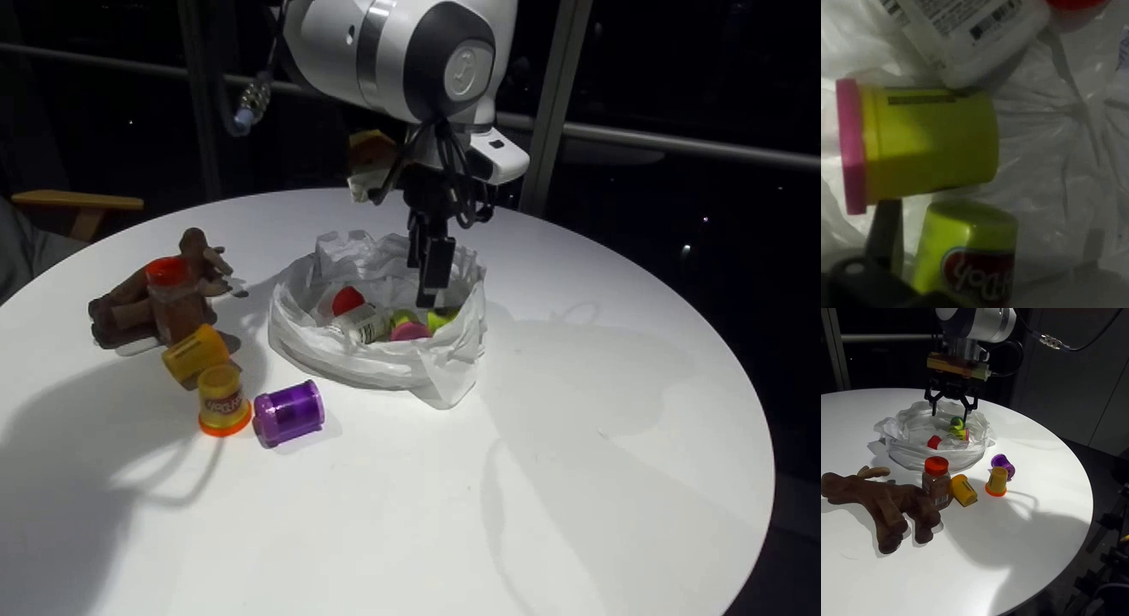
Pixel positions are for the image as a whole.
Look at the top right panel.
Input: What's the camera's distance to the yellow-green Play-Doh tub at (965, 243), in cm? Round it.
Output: Somewhere near 18 cm.
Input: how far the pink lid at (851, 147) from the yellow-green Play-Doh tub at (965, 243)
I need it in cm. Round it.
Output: I'd say 5 cm.
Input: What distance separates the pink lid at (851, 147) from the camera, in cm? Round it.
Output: About 16 cm from the camera.
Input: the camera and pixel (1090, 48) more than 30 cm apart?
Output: no
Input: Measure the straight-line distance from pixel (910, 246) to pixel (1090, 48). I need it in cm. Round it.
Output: Roughly 11 cm in a straight line.
